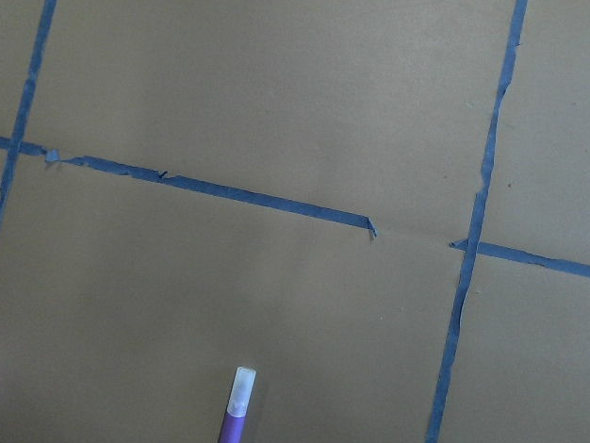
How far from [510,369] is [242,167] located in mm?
282

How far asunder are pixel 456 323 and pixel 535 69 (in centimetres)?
23.0

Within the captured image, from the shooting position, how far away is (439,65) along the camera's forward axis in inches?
14.83

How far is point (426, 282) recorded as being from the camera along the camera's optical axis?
368mm

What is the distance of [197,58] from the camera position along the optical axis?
1.231 feet

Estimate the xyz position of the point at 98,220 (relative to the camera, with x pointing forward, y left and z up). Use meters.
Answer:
(0.368, 0.166, 0.001)

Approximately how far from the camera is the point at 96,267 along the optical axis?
0.366 meters

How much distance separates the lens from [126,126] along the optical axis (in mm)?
372

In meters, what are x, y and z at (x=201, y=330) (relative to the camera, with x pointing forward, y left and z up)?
(0.364, 0.078, -0.091)

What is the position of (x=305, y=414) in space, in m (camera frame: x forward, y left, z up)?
(0.361, -0.009, -0.160)

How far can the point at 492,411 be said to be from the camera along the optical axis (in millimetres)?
363

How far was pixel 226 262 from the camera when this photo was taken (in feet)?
1.204

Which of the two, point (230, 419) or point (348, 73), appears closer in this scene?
point (230, 419)

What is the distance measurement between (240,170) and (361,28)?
161 millimetres

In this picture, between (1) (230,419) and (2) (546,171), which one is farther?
(2) (546,171)

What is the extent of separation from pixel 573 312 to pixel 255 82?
0.333 m

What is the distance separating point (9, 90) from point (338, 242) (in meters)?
0.311

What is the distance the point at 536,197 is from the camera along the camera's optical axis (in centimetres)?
37.2

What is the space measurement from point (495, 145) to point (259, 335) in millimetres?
257

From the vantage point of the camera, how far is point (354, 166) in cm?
37.2
